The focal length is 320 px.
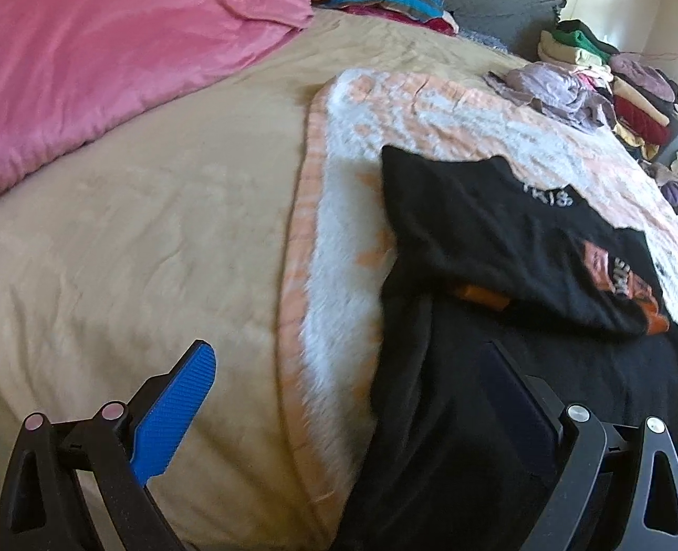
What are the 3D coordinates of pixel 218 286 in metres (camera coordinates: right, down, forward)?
(-0.082, 0.008, 0.210)

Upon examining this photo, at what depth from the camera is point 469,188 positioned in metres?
0.298

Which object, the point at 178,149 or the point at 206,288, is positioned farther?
the point at 178,149

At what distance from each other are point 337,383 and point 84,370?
164mm

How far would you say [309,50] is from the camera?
0.624 meters

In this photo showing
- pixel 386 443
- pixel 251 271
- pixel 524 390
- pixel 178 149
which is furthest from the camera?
pixel 178 149

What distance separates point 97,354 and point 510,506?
0.274 metres

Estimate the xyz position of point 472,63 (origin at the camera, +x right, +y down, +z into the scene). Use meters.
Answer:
(0.463, -0.725, 0.870)

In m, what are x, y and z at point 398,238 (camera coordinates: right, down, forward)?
(0.046, -0.028, 0.245)

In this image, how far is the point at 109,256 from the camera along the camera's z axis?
208 mm

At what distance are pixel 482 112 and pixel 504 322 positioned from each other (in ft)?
1.567

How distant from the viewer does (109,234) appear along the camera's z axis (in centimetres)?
22.2

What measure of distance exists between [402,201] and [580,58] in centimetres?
187.1

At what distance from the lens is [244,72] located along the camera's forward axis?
19.04 inches

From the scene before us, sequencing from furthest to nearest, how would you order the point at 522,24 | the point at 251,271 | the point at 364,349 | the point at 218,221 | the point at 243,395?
the point at 522,24, the point at 218,221, the point at 251,271, the point at 364,349, the point at 243,395

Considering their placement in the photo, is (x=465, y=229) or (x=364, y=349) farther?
(x=465, y=229)

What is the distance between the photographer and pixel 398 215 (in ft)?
0.837

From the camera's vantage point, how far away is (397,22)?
1192mm

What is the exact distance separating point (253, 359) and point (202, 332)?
3.7 centimetres

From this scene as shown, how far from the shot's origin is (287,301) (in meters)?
0.208

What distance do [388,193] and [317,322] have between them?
13.4 cm

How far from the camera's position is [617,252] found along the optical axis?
29.8 centimetres
